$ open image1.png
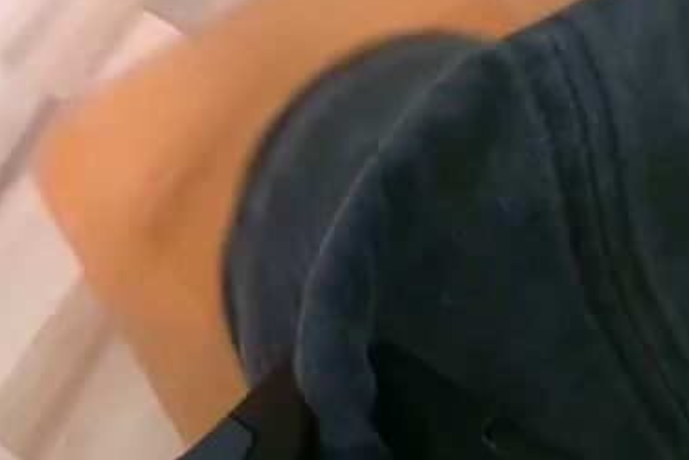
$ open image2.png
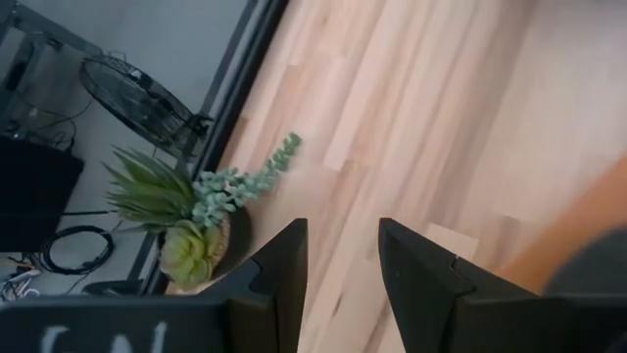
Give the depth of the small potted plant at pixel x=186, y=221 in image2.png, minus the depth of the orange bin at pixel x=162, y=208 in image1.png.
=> 1.5 inches
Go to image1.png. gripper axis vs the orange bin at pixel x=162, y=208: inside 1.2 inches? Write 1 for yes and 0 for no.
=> 0
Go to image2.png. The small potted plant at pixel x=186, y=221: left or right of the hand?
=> left
